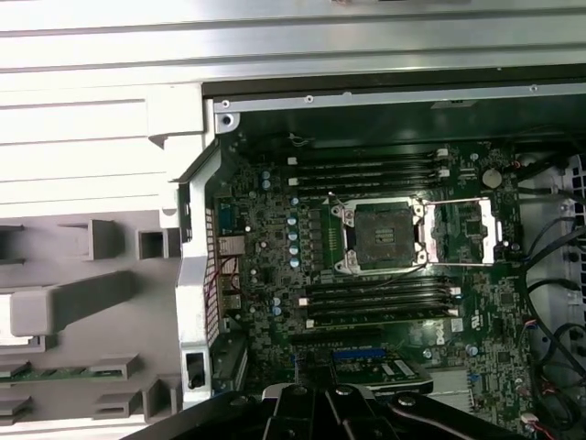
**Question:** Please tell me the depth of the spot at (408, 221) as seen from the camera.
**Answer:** In this image, the depth of the spot at (408, 221) is roughly 362 mm.

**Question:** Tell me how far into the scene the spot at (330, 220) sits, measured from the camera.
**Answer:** From the lens, the spot at (330, 220) is about 363 mm away.

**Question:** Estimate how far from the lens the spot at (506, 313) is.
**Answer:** The distance from the camera to the spot at (506, 313) is 366 mm.

